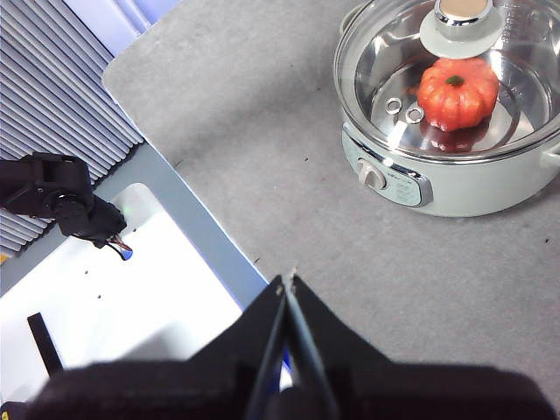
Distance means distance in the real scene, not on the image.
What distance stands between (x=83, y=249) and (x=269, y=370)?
0.586m

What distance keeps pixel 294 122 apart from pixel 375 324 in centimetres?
31.1

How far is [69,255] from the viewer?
59.6 centimetres

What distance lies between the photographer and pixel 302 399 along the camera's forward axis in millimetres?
90

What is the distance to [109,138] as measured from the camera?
1.540 m

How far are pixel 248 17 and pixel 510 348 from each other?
0.657 meters

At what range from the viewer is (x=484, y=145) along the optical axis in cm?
45.3

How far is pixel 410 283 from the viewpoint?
444 mm

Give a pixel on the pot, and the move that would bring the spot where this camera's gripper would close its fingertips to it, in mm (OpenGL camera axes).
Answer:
[455,187], offset (159, 46, -240)

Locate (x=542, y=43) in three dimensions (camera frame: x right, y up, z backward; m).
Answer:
(0.265, 0.171, -0.408)

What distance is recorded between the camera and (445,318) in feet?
1.371

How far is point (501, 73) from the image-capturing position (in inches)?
18.07

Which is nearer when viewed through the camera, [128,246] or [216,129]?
[128,246]

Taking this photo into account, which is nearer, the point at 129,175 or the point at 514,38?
the point at 514,38

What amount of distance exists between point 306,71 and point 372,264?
333 millimetres

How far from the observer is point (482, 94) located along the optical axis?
15.76 inches

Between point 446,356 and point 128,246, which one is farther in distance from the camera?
point 128,246

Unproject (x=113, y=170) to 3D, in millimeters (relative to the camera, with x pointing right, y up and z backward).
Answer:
(-744, 165, -1696)

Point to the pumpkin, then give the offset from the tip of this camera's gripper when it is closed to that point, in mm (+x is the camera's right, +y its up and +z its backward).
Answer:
[455,92], offset (171, 144, -269)
